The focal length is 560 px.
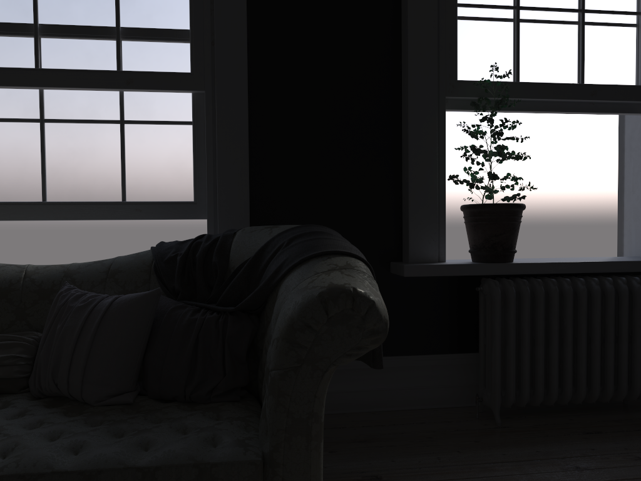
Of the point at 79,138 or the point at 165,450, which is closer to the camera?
the point at 165,450

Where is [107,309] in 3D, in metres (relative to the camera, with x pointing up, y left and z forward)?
(-0.23, 0.85, 2.22)

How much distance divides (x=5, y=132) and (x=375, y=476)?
2.65m

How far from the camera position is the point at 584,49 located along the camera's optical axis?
3451mm

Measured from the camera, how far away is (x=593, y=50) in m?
3.46

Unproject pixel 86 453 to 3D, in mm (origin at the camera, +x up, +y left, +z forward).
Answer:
(-615, 714, 1690)

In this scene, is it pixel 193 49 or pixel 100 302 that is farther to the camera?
pixel 193 49

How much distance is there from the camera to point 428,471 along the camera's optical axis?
2544mm

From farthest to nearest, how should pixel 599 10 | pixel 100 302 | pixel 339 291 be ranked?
pixel 599 10
pixel 100 302
pixel 339 291

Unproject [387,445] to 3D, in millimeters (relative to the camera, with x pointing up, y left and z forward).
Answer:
(-998, -346, 2858)

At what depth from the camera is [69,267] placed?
2638 mm

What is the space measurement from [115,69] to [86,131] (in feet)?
1.25

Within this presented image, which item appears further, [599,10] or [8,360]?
[599,10]

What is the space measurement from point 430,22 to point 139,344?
2426 mm

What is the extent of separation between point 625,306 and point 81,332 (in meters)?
2.90

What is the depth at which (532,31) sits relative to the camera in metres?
3.40

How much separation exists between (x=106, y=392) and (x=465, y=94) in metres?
2.55

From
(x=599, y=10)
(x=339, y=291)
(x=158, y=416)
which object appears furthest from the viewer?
(x=599, y=10)

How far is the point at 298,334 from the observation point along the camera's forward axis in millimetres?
1668

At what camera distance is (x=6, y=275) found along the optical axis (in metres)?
2.56

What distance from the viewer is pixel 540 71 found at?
11.2 ft

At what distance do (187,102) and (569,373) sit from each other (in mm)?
2692

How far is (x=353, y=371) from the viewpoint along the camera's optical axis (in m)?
3.39
